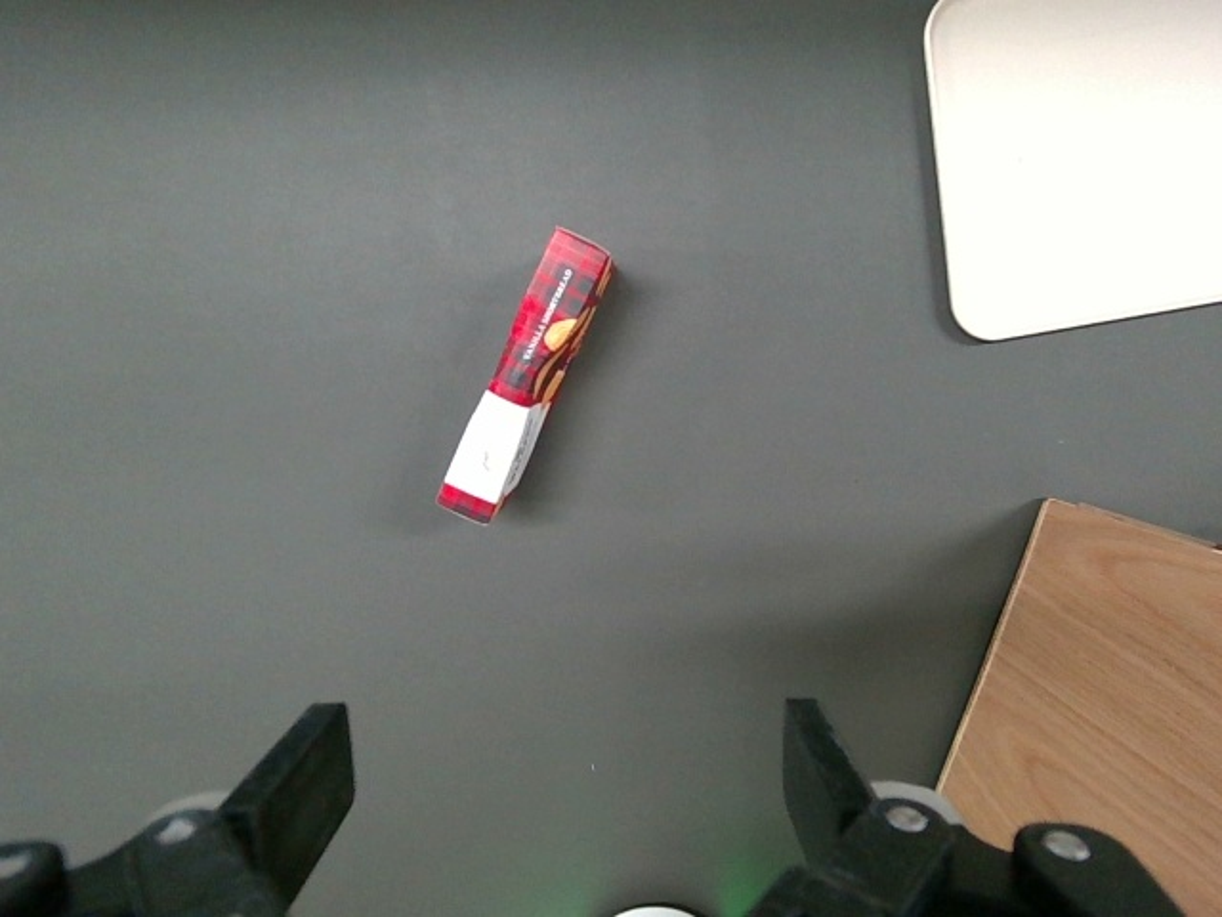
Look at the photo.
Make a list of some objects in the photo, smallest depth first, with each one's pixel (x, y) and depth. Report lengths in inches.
- red and white box: [554, 314]; 19.8 in
- white tray: [1079, 142]; 22.6 in

